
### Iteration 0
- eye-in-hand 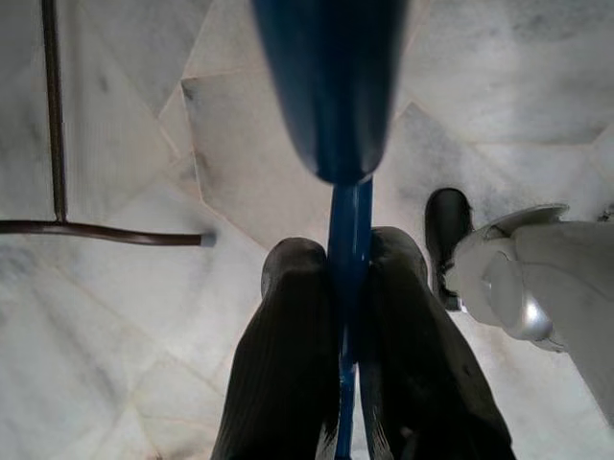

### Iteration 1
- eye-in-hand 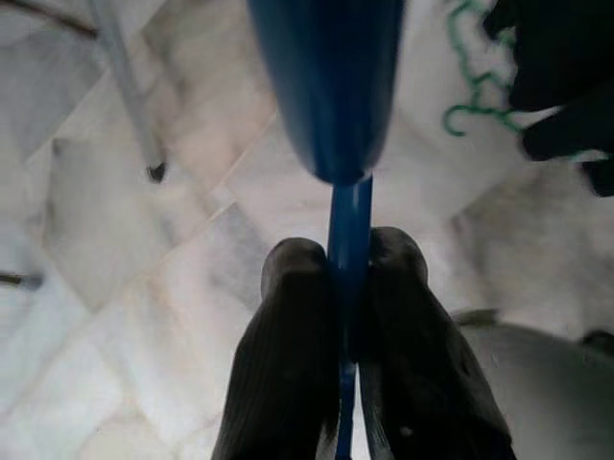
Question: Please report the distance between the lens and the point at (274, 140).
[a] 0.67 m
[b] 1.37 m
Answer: [a]

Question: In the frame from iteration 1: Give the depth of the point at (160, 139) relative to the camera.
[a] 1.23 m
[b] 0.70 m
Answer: [b]

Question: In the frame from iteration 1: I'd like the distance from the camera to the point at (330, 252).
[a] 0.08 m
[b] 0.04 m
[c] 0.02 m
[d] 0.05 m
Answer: [a]

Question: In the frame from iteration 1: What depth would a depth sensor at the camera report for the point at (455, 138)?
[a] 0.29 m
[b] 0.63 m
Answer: [b]

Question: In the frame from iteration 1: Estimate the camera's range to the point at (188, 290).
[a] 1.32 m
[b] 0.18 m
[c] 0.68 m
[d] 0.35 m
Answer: [c]

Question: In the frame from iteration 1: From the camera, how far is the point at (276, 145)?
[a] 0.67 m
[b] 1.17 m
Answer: [a]

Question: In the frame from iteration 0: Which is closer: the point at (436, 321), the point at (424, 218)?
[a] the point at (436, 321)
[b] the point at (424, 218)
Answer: [a]

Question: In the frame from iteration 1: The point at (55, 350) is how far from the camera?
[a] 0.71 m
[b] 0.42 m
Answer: [a]

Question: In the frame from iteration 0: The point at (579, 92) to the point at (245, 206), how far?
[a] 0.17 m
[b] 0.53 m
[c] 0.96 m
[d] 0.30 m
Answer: [b]

